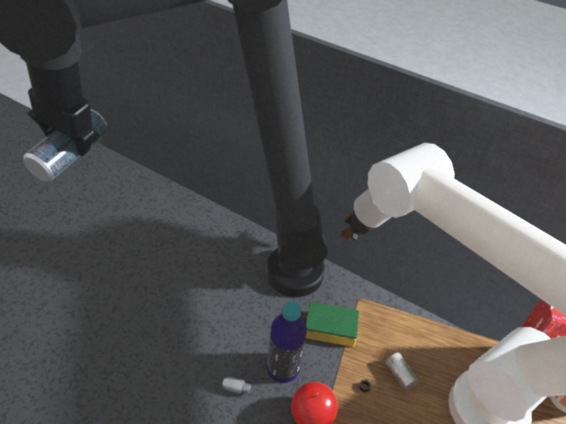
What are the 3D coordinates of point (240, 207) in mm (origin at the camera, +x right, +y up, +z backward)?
(-146, 16, -1709)

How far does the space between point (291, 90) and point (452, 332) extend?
612 millimetres

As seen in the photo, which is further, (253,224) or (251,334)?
(253,224)

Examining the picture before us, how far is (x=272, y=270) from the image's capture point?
1.05 meters

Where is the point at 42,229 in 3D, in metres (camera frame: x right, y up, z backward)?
(-0.543, -0.039, -1.136)

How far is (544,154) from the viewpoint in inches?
40.50

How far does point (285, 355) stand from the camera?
840 mm

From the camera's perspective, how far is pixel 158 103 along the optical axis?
1.63 meters

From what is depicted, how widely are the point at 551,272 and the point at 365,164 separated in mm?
700

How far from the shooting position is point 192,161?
67.31 inches

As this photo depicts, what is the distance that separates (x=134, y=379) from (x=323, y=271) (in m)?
0.43

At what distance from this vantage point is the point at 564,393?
2.269ft

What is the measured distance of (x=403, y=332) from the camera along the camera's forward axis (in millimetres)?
1001

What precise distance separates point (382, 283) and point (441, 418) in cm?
67.6

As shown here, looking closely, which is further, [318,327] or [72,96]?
[318,327]

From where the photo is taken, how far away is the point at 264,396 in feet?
2.91

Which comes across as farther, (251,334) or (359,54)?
(359,54)
